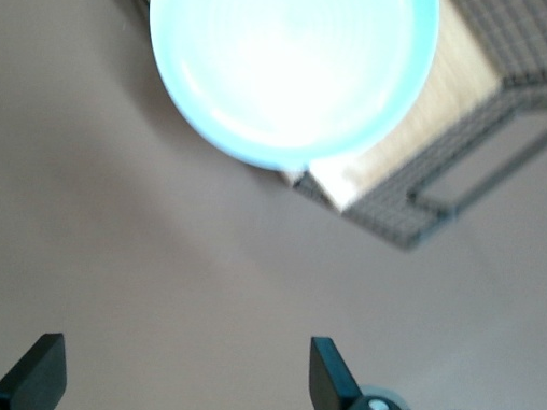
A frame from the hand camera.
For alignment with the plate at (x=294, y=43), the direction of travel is right.
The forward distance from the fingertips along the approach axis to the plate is 13.1 centimetres.
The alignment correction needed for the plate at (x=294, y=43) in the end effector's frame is 6.2 centimetres to the right and 14.7 centimetres up.
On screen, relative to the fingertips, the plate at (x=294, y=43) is higher.
